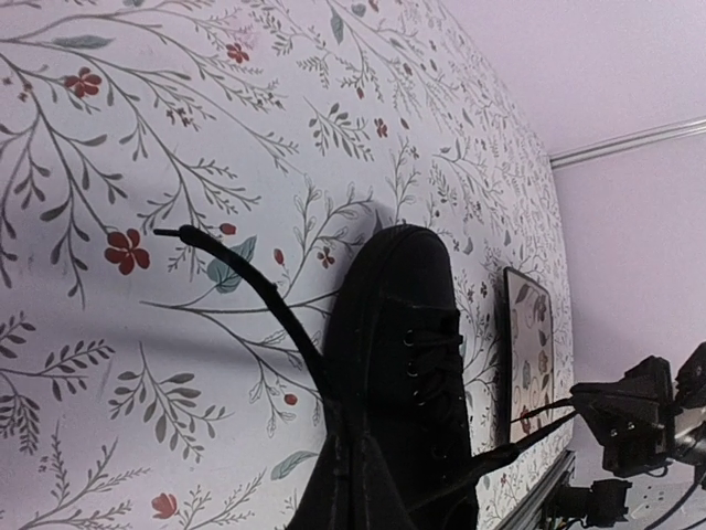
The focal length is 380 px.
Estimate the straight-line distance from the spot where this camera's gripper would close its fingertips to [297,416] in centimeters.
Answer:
9.1

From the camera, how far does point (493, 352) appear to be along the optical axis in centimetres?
36.7

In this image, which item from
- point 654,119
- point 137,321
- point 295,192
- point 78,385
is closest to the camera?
point 78,385

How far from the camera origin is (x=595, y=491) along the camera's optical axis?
47.8 centimetres

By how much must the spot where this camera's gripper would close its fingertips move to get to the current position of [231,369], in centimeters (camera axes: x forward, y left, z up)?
(6.2, 5.2, 0.4)

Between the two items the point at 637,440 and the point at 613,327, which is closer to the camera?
the point at 637,440

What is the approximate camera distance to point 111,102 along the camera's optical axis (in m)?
0.128

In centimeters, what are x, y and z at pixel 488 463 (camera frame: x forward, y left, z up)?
(18.1, -7.8, -11.4)

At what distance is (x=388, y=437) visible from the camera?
0.583 feet

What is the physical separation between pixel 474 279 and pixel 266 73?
0.873 feet

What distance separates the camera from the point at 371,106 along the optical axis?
270 millimetres

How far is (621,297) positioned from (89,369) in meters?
0.933

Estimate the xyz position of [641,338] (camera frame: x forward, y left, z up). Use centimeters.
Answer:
(65.3, -65.1, -17.5)

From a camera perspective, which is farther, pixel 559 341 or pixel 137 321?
pixel 559 341

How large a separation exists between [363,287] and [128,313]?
0.372 ft

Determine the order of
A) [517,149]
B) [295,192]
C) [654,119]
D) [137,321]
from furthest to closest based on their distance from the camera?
[654,119]
[517,149]
[295,192]
[137,321]

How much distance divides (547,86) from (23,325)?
817mm

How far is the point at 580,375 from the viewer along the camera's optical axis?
733 millimetres

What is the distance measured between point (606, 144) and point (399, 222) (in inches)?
32.41

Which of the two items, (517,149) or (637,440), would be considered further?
(517,149)

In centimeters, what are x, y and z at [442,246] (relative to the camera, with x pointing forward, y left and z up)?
(23.0, -5.8, 0.8)

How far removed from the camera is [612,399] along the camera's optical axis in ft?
0.773

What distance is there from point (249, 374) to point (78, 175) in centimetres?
11.3

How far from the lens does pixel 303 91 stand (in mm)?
218

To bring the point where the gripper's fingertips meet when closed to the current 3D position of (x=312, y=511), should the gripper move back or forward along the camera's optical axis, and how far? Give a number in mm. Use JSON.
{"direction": "back", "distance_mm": 34}

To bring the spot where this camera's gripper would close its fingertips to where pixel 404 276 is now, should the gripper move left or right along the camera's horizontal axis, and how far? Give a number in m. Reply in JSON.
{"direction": "right", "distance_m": 0.029}

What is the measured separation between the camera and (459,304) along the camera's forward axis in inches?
12.64
